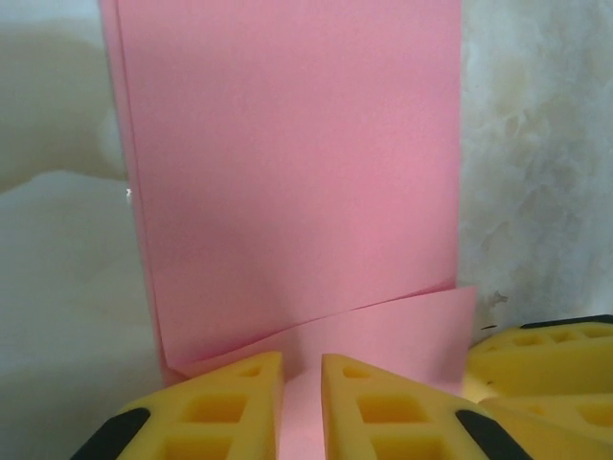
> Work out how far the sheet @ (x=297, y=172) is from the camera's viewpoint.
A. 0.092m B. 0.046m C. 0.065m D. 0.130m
A
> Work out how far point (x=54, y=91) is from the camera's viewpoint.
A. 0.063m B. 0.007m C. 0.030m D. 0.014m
A
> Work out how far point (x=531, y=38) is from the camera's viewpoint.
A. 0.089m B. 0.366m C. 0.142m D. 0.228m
C
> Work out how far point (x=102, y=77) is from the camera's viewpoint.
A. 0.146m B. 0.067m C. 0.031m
B
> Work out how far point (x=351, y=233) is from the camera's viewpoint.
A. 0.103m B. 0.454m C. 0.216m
A
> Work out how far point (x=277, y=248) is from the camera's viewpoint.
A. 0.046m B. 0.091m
B
